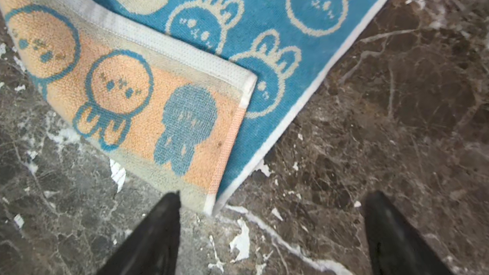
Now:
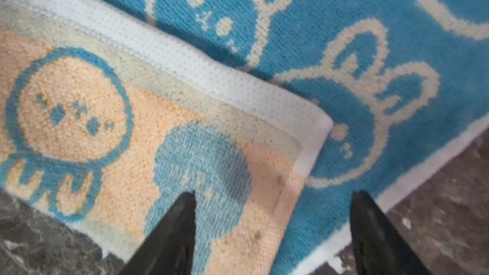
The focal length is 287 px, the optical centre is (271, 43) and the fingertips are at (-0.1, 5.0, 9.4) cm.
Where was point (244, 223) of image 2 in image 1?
[212, 136]
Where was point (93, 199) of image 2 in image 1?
[124, 135]
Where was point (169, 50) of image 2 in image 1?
[177, 47]
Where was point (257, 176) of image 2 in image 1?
[220, 110]
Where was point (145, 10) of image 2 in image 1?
[165, 29]
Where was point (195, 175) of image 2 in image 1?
[186, 113]
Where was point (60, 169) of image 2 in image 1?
[108, 115]
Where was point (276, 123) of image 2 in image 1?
[230, 82]
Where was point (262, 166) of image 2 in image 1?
[222, 105]
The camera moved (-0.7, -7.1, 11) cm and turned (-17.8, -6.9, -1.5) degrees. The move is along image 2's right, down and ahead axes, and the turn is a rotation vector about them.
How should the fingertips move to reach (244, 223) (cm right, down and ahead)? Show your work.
In image 1: (212, 136)
Lens distortion: small
Without the rotation = (212, 136) rotated by (17.8, 6.9, 1.5) degrees = (248, 42)
Shift in y = 42 - 223 = -181 px
Pixels from centre = 42 - 43 = -1 px
Depth = (focal length * move down - pixels from centre * move ahead) / shift = (287 * (-7.1) - (-1) * 11) / (-181) = (-2037.7 - (-11)) / (-181) = -2026.7 / (-181) = 11.2 cm
Right of the camera ~ -1.1 cm
Down from the camera ~ 6.6 cm
Offset = (right, down, depth) - fingertips = (-1.1, 6.6, 11.2) - (-0.1, 5.0, 9.4) = (-1.0, 1.6, 1.8) cm
Between the fingers? no
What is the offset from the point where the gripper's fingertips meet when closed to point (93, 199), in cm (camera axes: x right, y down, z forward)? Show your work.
In image 1: (124, 135)
Lens distortion: small
Without the rotation = (124, 135) rotated by (17.8, 6.9, 1.5) degrees = (170, 38)
Shift in y = 38 - 199 = -161 px
Pixels from centre = 38 - 43 = -5 px
Depth = (focal length * move down - pixels from centre * move ahead) / shift = (287 * (-7.1) - (-5) * 11) / (-161) = (-2037.7 - (-55)) / (-161) = -1982.7 / (-161) = 12.3 cm
Right of the camera ~ -7.7 cm
Down from the camera ~ 6.3 cm
Offset = (right, down, depth) - fingertips = (-7.7, 6.3, 12.3) - (-0.1, 5.0, 9.4) = (-7.6, 1.3, 2.9) cm
Between the fingers? no
